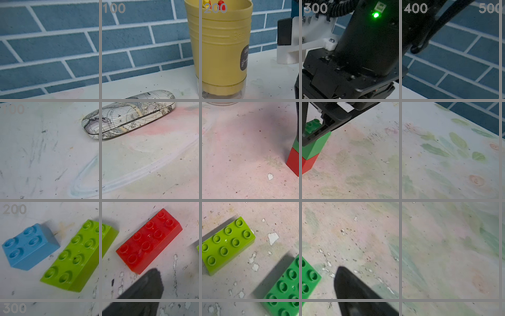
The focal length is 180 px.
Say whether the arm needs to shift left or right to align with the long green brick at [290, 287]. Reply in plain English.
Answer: The answer is right.
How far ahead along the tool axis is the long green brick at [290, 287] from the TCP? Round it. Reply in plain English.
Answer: Around 0.05m to go.
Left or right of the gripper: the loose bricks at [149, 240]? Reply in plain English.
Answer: Left, as far as I can tell.
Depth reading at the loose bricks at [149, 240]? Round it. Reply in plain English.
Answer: The depth is 0.21m.
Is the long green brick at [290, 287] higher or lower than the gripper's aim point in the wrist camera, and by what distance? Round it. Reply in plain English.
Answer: 0.10m down relative to the gripper axis.
